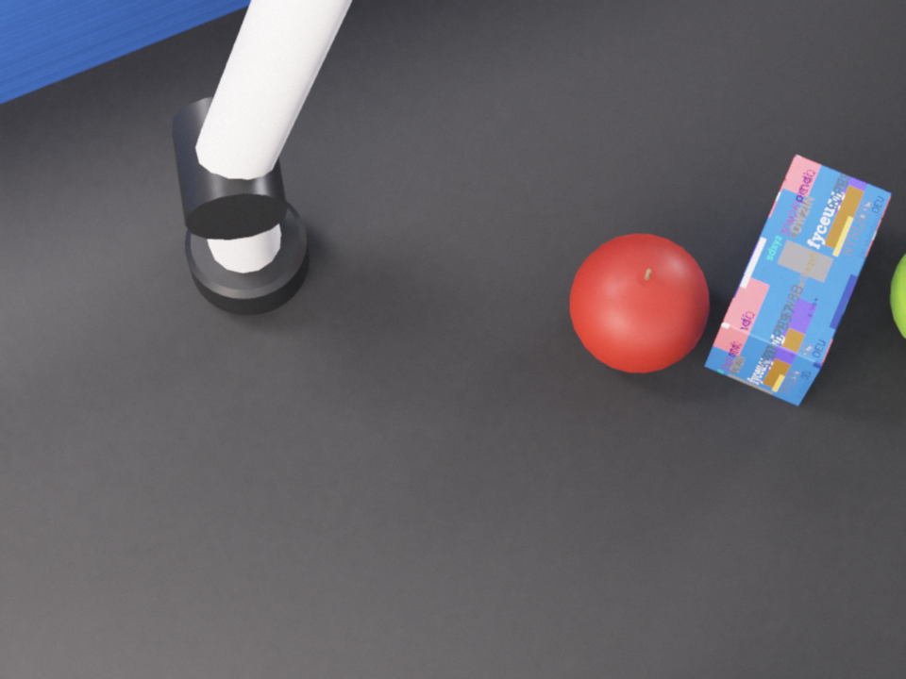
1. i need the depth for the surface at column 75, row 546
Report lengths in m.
1.046 metres
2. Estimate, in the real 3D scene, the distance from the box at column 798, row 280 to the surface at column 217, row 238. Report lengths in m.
0.341 metres
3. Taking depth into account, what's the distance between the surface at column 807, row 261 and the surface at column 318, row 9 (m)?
0.368 metres
